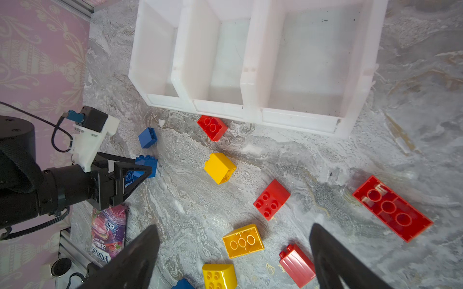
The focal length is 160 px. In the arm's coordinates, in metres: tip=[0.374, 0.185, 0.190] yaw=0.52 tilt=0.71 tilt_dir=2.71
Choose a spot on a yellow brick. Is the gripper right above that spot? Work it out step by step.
Yellow brick: pixel (219, 274)
Going straight down, the gripper lands at: (281, 185)
Offset right in the picture ~ -0.104 m
Offset up in the picture ~ -0.143 m
Picture right, in the arm's axes = (cos(yaw), sin(yaw)) = (cos(0.52), sin(0.52)) = (0.868, 0.497)
Picture up, in the arm's axes = (-sin(yaw), cos(yaw)) = (-0.497, 0.868)
Move = offset right * picture right + offset up * picture up = -0.104 * (0.868, 0.497) + (-0.143) * (-0.497, 0.868) = (-0.019, -0.176) m
Target = tip + move = (0.374, 0.185) + (-0.019, -0.176) = (0.355, 0.009) m
Distance to move = sqrt((-0.019)**2 + (-0.176)**2) = 0.177 m
Lined up (within 0.02 m)? 0.177 >= 0.02, so no
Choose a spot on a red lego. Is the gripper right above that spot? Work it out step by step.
Red lego: pixel (398, 214)
Going straight down, the gripper lands at: (281, 185)
Offset right in the picture ~ 0.127 m
Offset up in the picture ~ -0.018 m
Picture right, in the arm's axes = (cos(yaw), sin(yaw)) = (cos(0.52), sin(0.52)) = (0.868, 0.497)
Picture up, in the arm's axes = (-sin(yaw), cos(yaw)) = (-0.497, 0.868)
Move = offset right * picture right + offset up * picture up = 0.127 * (0.868, 0.497) + (-0.018) * (-0.497, 0.868) = (0.119, 0.047) m
Target = tip + move = (0.374, 0.185) + (0.119, 0.047) = (0.493, 0.232) m
Distance to move = sqrt(0.119**2 + 0.047**2) = 0.128 m
Lined up (within 0.02 m)? 0.128 >= 0.02, so no
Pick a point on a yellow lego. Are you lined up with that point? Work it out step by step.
Yellow lego: pixel (243, 243)
Going straight down, the gripper lands at: (281, 185)
Offset right in the picture ~ -0.059 m
Offset up in the picture ~ -0.086 m
Picture right, in the arm's axes = (cos(yaw), sin(yaw)) = (cos(0.52), sin(0.52)) = (0.868, 0.497)
Picture up, in the arm's axes = (-sin(yaw), cos(yaw)) = (-0.497, 0.868)
Move = offset right * picture right + offset up * picture up = -0.059 * (0.868, 0.497) + (-0.086) * (-0.497, 0.868) = (-0.008, -0.104) m
Target = tip + move = (0.374, 0.185) + (-0.008, -0.104) = (0.366, 0.081) m
Distance to move = sqrt((-0.008)**2 + (-0.104)**2) = 0.104 m
Lined up (within 0.02 m)? 0.104 >= 0.02, so no
